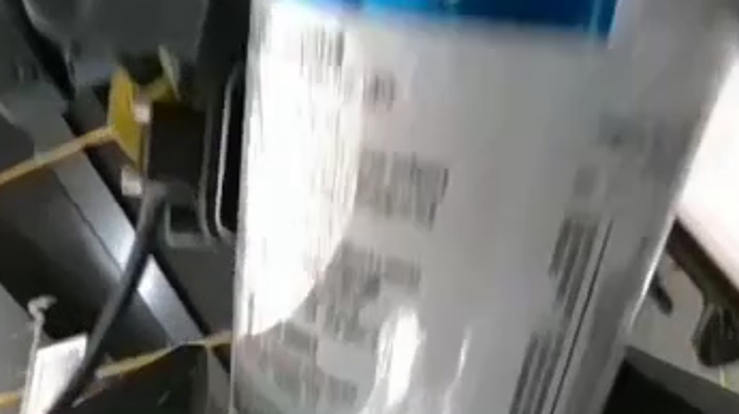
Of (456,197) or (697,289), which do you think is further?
(697,289)

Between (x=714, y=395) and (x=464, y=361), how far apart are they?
32 mm

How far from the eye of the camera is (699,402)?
0.084 metres

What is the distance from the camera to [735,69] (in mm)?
508

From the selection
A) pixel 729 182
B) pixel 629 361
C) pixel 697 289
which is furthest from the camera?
pixel 697 289

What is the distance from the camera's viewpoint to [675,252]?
638 mm

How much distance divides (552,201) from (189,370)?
0.174 feet

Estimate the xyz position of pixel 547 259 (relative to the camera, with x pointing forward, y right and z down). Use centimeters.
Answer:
(7.9, 2.0, 0.6)

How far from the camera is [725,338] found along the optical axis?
0.598m

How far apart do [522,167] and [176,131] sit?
0.099 m

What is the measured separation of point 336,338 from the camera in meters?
0.086

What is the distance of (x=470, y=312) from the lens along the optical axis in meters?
0.080

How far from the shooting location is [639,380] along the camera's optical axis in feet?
0.308

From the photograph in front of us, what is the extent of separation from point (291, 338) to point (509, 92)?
41 mm

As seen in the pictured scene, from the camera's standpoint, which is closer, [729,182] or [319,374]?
[319,374]

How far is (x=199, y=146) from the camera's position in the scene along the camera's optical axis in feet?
0.509

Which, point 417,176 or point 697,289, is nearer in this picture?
point 417,176

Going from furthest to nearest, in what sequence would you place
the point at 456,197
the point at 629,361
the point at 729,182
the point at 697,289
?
1. the point at 697,289
2. the point at 729,182
3. the point at 629,361
4. the point at 456,197

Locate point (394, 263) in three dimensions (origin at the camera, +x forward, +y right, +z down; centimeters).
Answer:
(8.1, 0.3, 0.7)

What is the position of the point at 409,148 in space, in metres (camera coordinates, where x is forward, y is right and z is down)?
(0.077, 0.004, -0.006)

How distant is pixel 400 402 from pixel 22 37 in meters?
0.168

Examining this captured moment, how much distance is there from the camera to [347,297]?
0.276 ft
